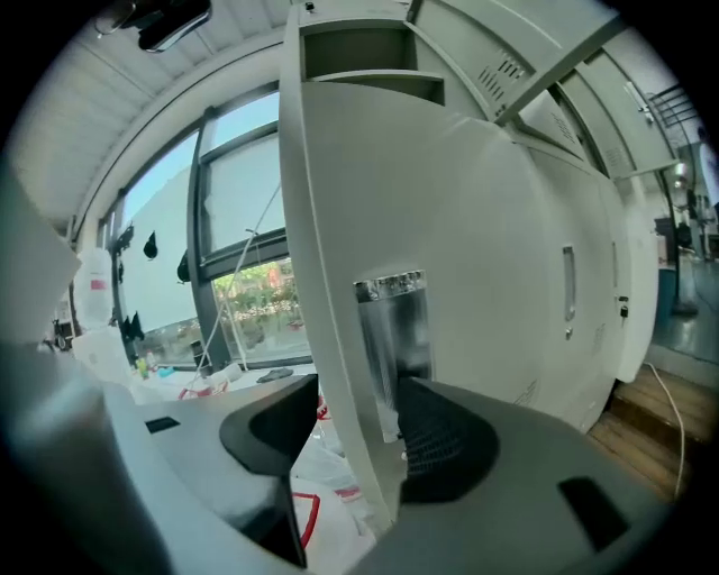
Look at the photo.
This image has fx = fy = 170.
How far into the scene is the surface at (x=226, y=332), counting from the camera? Give it in centimeters. A rough figure will do. Leave out the unit.
Answer: 94
Which of the two, the surface at (x=302, y=388) or the surface at (x=293, y=325), is further from the camera?
Answer: surface at (x=293, y=325)
Can you estimate how far the surface at (x=233, y=341) is from the surface at (x=264, y=262)? Give it in centimeters. A rough figure will do. Leave out the unit.
Answer: 60
How far off is the surface at (x=208, y=227) from whoever took this picture? Give it in centimeters. A rough figure will do. Leave out the unit.
Answer: 84
How far back from the lens is the surface at (x=244, y=169)? Give it in centimeters. A rough figure will do. Leave out the unit.
Answer: 82
Along the viewing direction, how far away is the surface at (x=233, y=341)? Give it in centimeters. A rough figure will do. Leave out the unit.
Answer: 95
